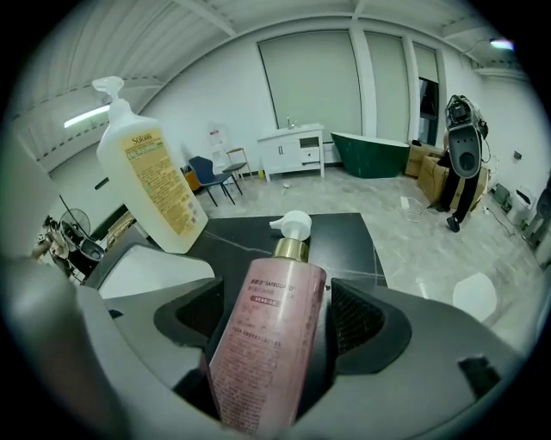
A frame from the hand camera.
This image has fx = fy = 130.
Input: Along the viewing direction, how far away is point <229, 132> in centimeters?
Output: 229.1 centimeters
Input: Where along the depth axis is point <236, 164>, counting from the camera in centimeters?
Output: 226.7 centimeters
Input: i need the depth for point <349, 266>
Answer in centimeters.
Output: 14.1 centimeters
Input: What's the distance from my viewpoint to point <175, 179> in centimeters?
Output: 17.5 centimeters
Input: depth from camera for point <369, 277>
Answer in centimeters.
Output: 12.3 centimeters
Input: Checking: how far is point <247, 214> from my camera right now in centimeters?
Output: 163.9 centimeters
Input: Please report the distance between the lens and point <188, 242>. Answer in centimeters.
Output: 19.9 centimeters
